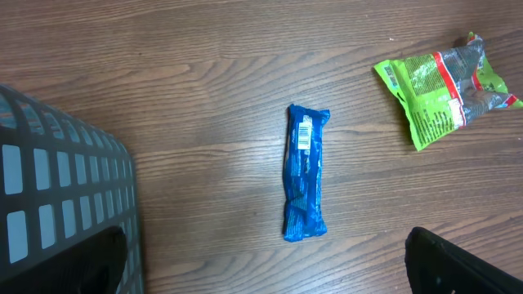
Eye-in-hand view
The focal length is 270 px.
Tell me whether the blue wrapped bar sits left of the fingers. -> Nope.
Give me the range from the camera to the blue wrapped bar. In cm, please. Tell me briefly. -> Maybe 36.6 centimeters.
